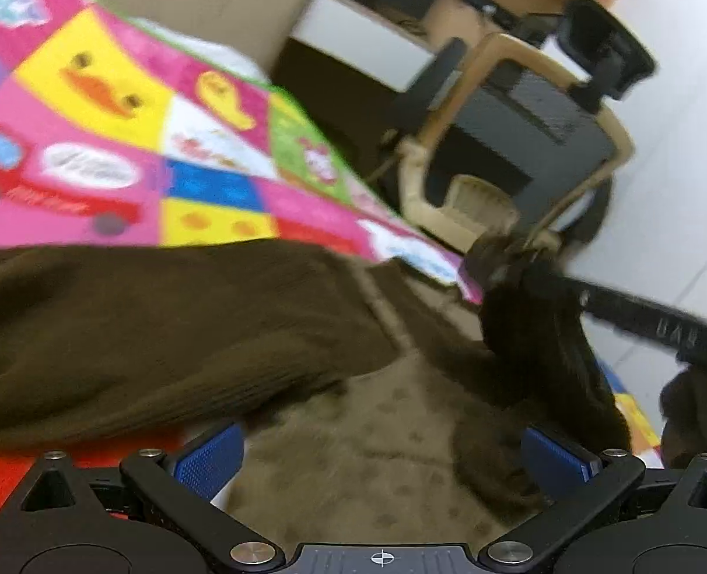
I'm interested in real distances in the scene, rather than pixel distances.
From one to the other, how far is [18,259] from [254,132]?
0.541 metres

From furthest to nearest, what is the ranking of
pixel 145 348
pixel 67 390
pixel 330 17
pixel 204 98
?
pixel 330 17 > pixel 204 98 > pixel 145 348 > pixel 67 390

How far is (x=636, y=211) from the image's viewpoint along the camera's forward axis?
3.020 feet

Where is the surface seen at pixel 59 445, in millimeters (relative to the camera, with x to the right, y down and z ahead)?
(-119, 60, 137)

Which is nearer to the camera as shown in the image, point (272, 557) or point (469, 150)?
point (272, 557)

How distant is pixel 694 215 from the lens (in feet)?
2.453

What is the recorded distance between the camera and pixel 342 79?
53.94 inches

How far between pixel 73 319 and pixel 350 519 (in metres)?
0.157

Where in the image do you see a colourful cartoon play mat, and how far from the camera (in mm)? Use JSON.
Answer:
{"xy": [88, 127], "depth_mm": 346}

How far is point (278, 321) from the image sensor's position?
0.254 metres

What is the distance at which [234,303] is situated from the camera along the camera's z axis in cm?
24.9

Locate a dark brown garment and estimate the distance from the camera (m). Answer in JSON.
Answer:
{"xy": [135, 326], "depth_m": 0.198}

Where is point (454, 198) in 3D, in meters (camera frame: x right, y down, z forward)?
(0.234, -0.212, 1.001)

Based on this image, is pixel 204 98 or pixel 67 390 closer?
pixel 67 390

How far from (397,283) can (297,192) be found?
0.168 m

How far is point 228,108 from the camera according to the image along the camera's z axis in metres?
0.636

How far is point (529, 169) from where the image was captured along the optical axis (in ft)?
3.198

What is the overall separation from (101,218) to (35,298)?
0.379 feet

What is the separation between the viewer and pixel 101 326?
0.187 metres
